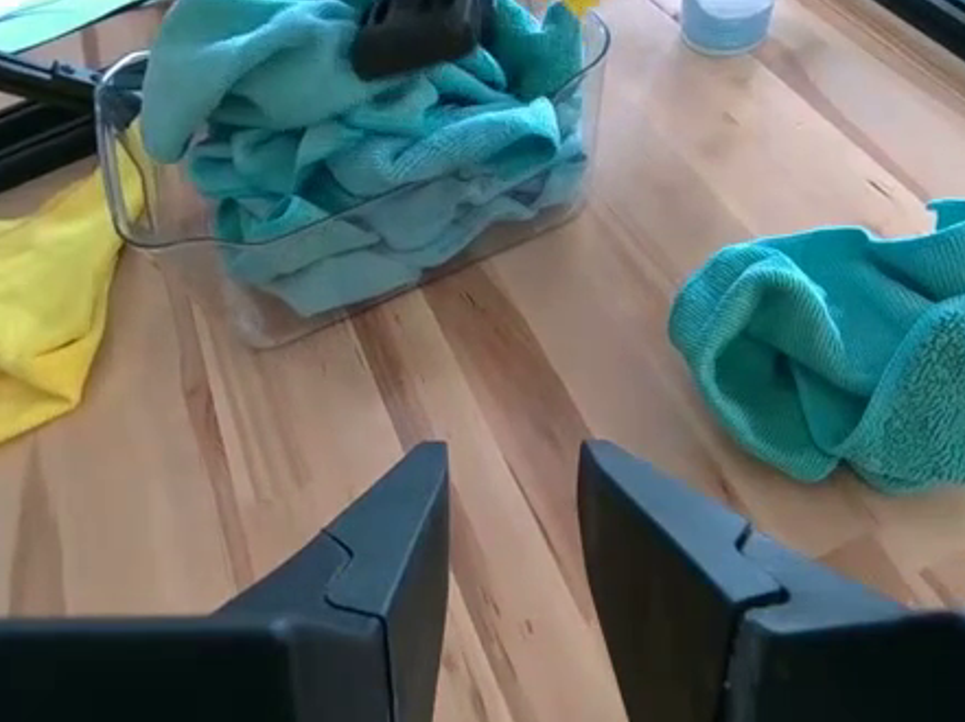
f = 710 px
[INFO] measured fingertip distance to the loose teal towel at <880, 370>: 23.6 cm
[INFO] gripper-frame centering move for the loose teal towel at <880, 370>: right: 16.0 cm / down: 5.2 cm
